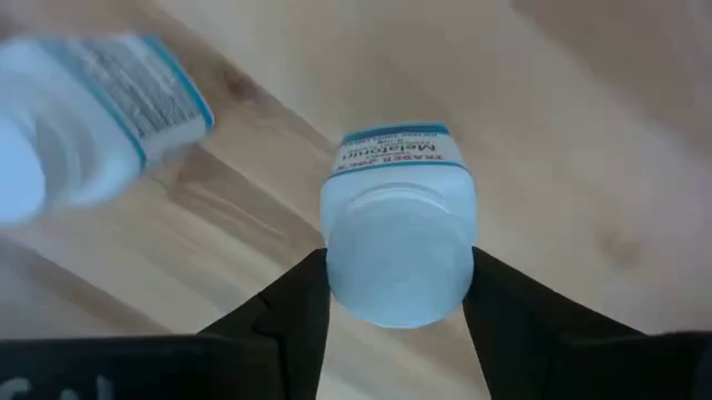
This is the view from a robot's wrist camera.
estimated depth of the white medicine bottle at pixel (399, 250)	9 cm
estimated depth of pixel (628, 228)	17 cm
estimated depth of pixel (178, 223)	20 cm
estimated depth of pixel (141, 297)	23 cm
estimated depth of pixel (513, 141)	16 cm
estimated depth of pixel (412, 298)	9 cm
